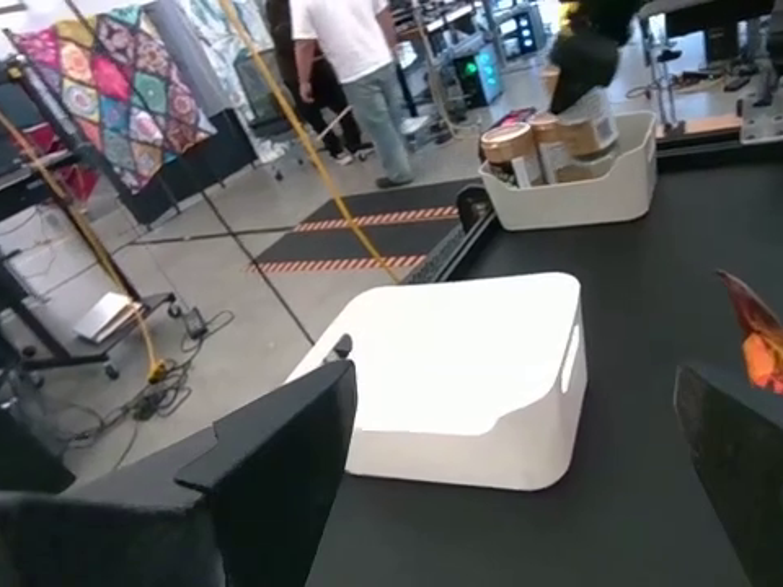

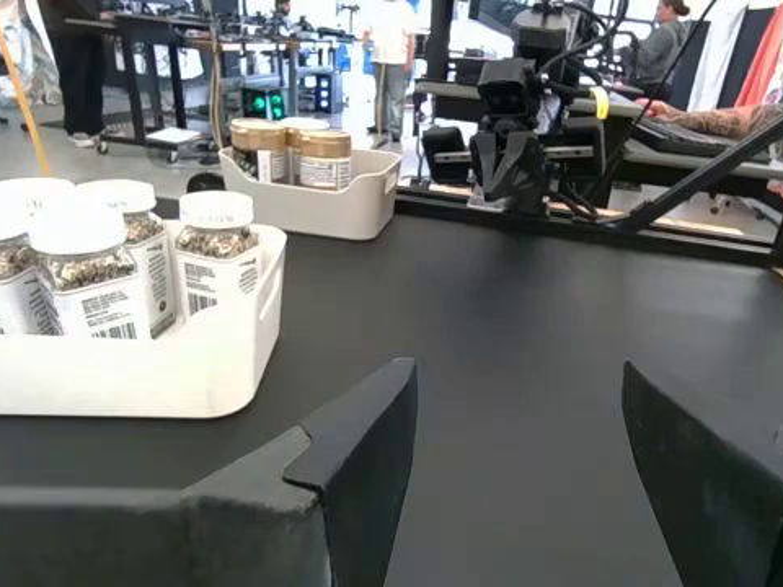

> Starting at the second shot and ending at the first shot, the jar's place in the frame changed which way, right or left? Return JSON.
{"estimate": "right"}
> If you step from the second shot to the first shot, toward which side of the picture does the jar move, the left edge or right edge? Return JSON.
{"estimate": "right edge"}
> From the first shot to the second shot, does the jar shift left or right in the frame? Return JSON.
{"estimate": "left"}
